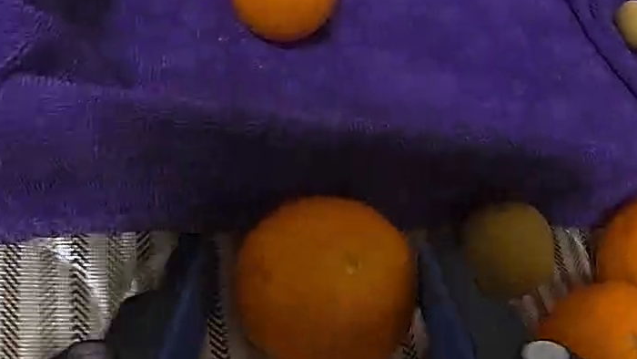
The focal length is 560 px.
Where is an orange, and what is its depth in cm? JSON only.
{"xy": [326, 272], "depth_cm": 10.4}
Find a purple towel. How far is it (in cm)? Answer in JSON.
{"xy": [104, 92], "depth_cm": 10.1}
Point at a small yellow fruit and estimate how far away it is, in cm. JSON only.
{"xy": [508, 244], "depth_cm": 13.4}
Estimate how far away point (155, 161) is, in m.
0.109
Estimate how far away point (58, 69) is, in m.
0.104
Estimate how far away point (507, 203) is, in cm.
14.2
